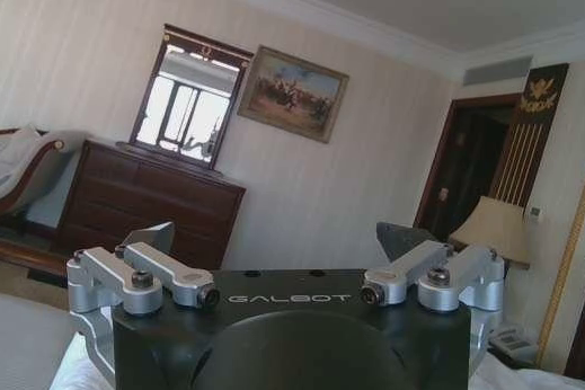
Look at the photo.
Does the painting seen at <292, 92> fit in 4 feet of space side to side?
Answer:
yes
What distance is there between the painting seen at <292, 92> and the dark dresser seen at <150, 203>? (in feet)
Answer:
4.8 feet
